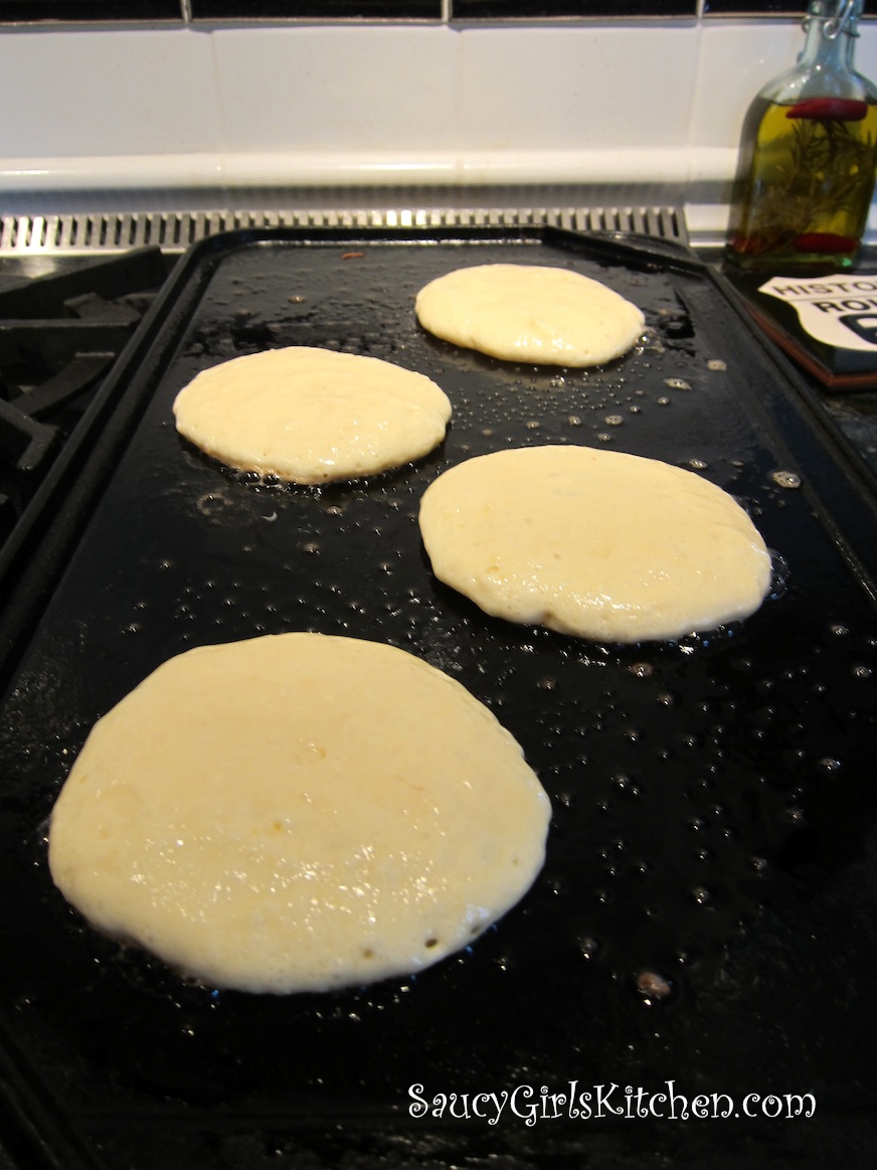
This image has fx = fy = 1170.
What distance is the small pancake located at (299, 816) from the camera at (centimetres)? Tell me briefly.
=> Roughly 29.0 centimetres from the viewpoint.
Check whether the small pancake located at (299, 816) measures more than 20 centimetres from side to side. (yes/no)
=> no
